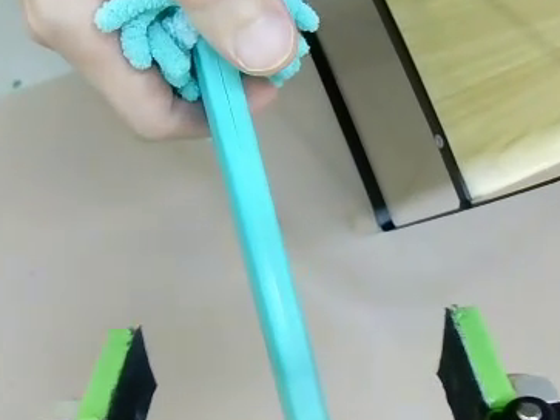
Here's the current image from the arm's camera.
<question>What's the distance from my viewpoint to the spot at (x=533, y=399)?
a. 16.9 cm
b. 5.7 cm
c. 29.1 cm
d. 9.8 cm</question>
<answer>d</answer>
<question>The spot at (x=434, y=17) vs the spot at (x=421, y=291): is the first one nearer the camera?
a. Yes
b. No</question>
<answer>a</answer>
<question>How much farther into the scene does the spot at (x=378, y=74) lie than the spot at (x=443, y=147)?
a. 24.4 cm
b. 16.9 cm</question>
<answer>b</answer>
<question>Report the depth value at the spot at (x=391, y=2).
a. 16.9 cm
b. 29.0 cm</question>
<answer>b</answer>
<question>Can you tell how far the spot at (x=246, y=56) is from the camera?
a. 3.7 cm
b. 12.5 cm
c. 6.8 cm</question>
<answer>b</answer>
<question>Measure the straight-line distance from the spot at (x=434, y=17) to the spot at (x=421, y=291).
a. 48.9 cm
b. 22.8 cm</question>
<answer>b</answer>
